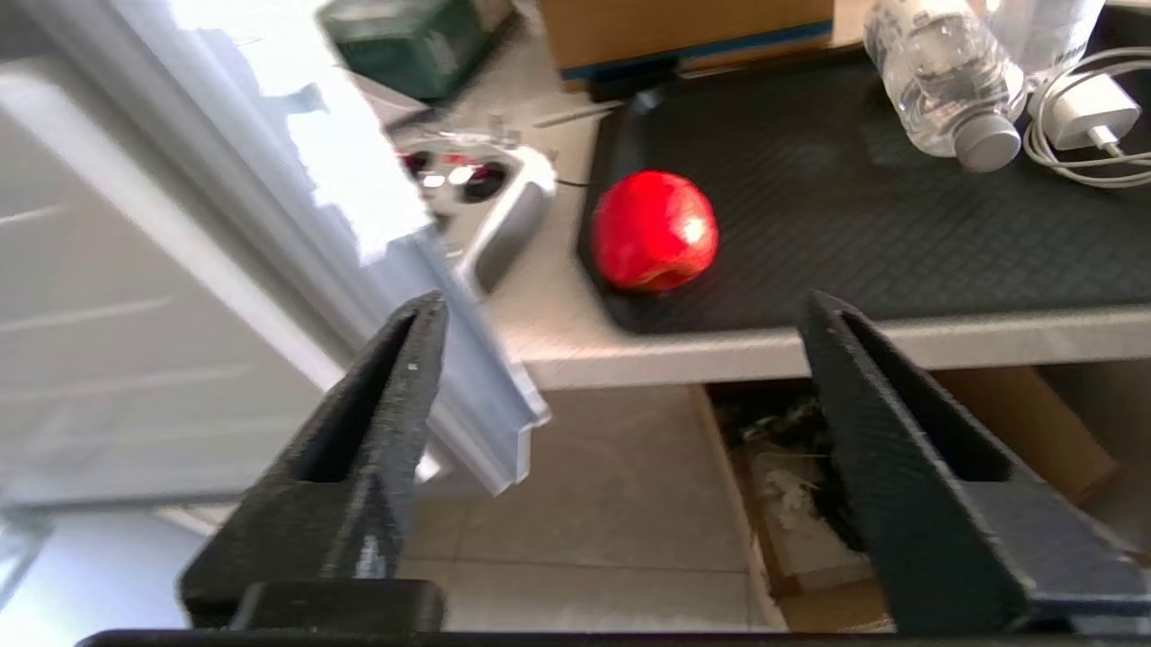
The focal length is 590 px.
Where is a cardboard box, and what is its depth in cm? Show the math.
Pixel: (609, 34)
Edge pixels: (549, 43), (825, 43)
Span in the image = 825 - 549 = 276 px
Real span ~ 25.8 cm
Depth = focal length * real span / span in the image = 590 * 25.8 / 276 = 55.2 cm
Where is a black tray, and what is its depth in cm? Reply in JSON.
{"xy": [857, 218], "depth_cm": 40.6}
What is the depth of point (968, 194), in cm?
39.0
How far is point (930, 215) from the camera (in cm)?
39.0
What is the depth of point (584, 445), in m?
1.35
